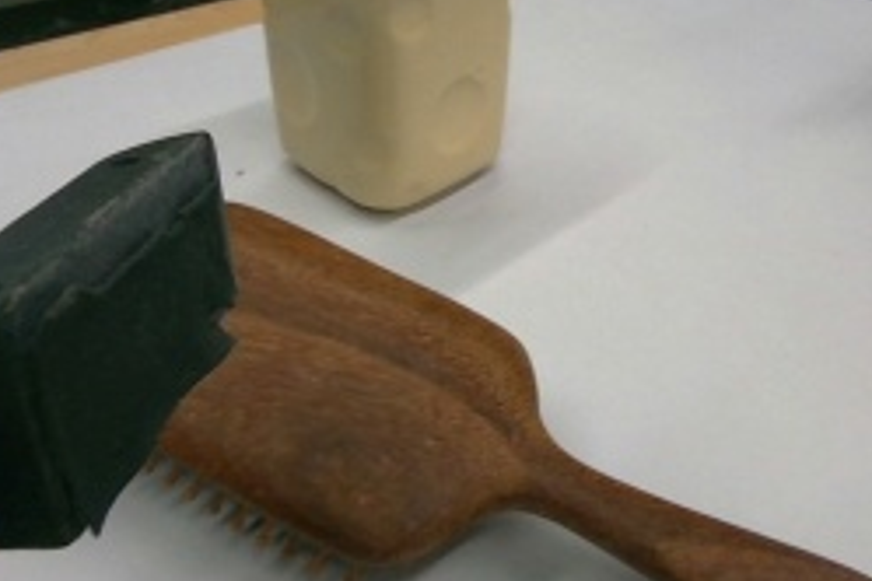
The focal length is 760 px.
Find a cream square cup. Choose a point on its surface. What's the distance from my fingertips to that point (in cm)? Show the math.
Where the fingertips would meet: at (555, 163), depth ≈ 10.8 cm
Cream square cup: at (383, 40), depth ≈ 27.1 cm
Ahead = object depth − fingertip depth = 27.1 − 10.8 = 16.3 cm
Right of the fingertips ≈ -5.4 cm
Down from the fingertips ≈ -5.1 cm
Straight-line distance = √(ahead² + right² + down²) = √(16.3² + (-5.4)² + (-5.1)²) = 17.9 cm
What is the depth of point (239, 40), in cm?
45.9
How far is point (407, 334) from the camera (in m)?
0.211
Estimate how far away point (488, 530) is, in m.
0.208
